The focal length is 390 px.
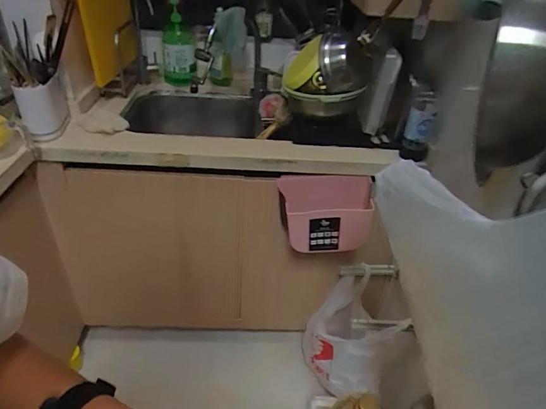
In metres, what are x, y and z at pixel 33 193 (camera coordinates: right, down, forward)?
(-0.617, -0.028, 1.007)

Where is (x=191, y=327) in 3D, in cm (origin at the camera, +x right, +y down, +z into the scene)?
(-30.1, 45.8, 144.8)

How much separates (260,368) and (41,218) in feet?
2.785

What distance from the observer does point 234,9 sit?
1.045 m

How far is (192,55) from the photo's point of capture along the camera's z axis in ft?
3.746

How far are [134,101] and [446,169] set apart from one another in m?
0.902

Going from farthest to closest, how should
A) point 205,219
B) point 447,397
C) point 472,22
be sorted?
point 205,219 → point 472,22 → point 447,397

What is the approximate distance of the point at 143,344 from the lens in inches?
55.04

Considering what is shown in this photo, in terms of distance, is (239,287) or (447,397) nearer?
(447,397)

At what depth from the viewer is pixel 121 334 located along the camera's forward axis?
1407mm

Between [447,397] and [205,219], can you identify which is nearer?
[447,397]

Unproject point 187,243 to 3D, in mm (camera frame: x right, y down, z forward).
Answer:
(-276, 125, 1261)

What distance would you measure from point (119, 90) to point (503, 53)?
996 mm

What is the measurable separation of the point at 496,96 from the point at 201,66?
0.898 metres

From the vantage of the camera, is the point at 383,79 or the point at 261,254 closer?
the point at 383,79

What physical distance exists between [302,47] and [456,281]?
104.5 centimetres

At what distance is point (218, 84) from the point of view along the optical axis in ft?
4.299

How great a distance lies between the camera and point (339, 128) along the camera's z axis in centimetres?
112.4

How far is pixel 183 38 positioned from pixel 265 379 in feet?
3.675

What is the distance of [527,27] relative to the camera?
1.418 feet

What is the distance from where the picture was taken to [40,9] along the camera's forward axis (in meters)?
0.856

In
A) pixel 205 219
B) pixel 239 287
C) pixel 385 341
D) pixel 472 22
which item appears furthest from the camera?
pixel 239 287

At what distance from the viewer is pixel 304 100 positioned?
3.478 feet
